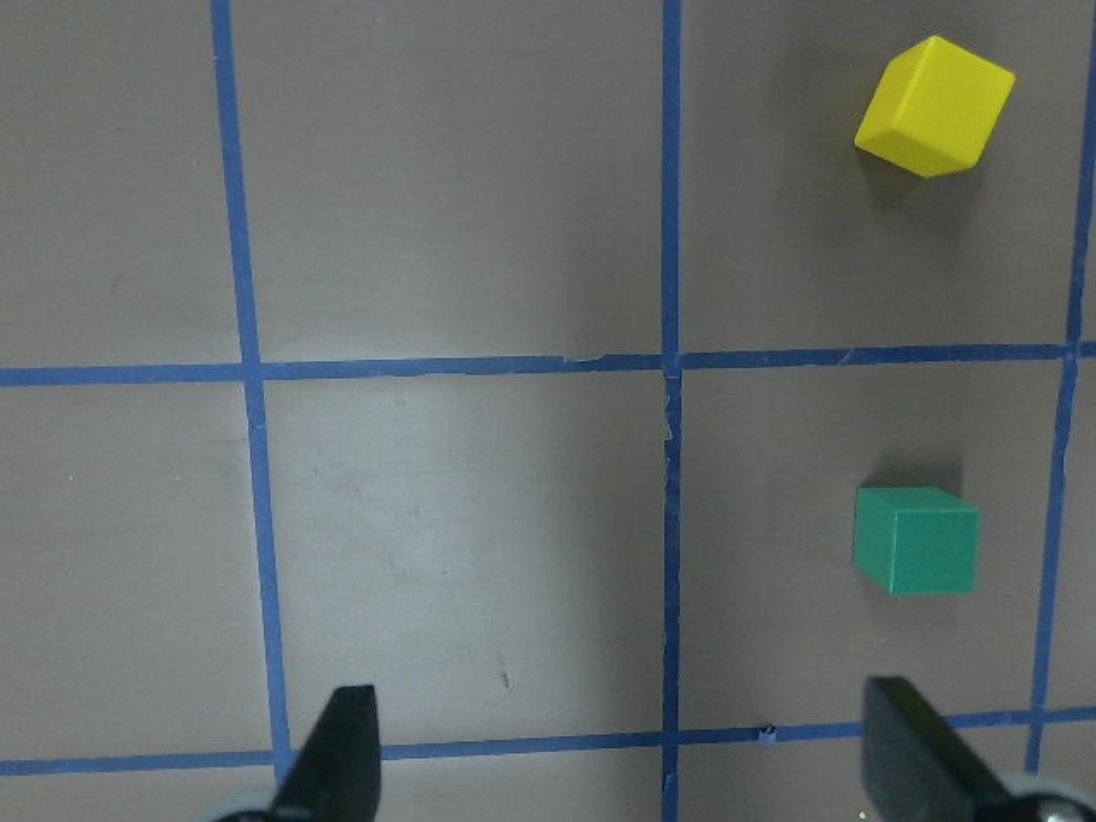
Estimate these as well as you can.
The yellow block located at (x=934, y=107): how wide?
Roughly 2.6 inches
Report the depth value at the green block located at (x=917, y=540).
Roughly 17.2 inches
